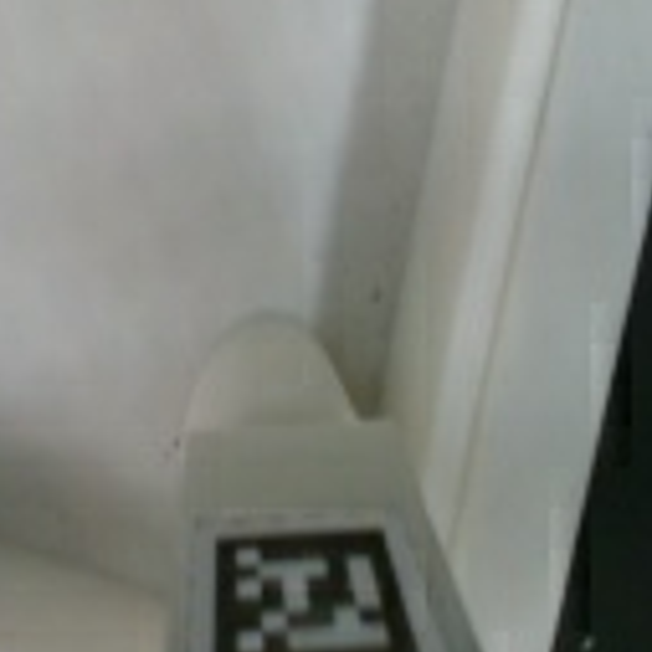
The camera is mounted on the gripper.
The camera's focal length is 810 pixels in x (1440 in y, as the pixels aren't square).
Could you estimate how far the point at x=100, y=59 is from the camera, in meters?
About 0.136 m.
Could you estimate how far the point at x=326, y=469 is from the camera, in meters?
About 0.099 m.
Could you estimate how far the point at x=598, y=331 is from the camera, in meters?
About 0.133 m.
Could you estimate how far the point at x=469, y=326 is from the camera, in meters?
About 0.129 m.
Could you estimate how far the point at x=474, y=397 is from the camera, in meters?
About 0.131 m.
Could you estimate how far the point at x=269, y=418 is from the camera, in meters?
About 0.142 m.
